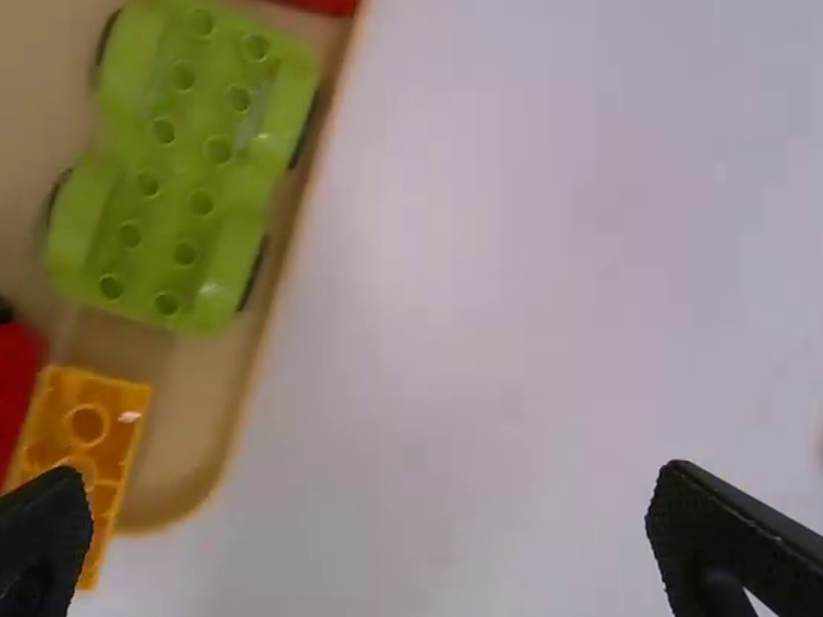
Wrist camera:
How far must the arm move sideways so the gripper is aligned with the orange studded brick seen at column 79, row 437, in inches?
=> Left 3.5 in
What distance separates the orange studded brick seen at column 79, row 437 from the camera, in inches?
=> About 6.9 in
